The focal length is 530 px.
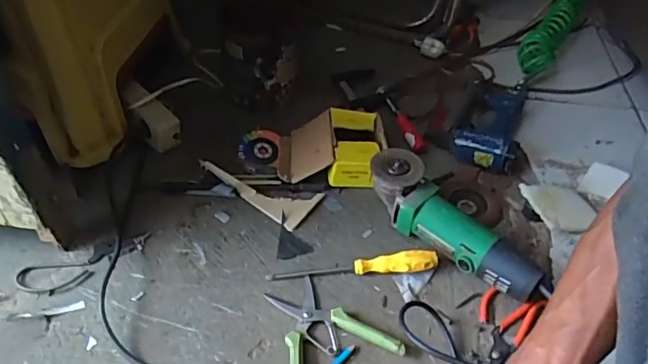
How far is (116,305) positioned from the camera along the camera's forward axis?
645 millimetres

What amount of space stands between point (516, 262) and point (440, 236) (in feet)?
0.321

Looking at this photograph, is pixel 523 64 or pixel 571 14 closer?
pixel 523 64

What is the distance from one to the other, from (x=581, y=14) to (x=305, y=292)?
3.049 feet

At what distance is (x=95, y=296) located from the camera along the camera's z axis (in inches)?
25.78

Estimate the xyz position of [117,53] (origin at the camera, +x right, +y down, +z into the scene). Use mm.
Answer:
(-343, -213, 883)

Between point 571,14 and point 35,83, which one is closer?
point 35,83

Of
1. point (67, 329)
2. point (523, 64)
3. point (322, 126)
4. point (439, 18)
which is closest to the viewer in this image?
point (67, 329)

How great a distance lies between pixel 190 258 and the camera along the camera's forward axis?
27.58 inches

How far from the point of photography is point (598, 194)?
799mm

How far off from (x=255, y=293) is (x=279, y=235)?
95 millimetres

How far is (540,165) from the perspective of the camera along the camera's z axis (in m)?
0.842

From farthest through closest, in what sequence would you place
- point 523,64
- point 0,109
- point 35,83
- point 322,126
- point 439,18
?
point 439,18 > point 523,64 > point 322,126 > point 35,83 > point 0,109

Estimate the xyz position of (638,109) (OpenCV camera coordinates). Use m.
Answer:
(0.567, -0.131, 0.961)

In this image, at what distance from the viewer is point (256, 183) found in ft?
2.599

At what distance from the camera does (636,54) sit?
1074mm

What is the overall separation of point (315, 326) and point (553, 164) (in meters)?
0.472

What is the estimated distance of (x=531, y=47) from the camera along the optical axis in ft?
3.272

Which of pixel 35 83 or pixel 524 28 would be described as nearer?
pixel 35 83

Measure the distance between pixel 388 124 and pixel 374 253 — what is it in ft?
0.855

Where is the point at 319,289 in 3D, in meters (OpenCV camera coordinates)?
(-0.005, 0.137, 0.678)

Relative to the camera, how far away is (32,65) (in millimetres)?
676

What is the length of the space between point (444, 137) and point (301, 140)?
236 mm
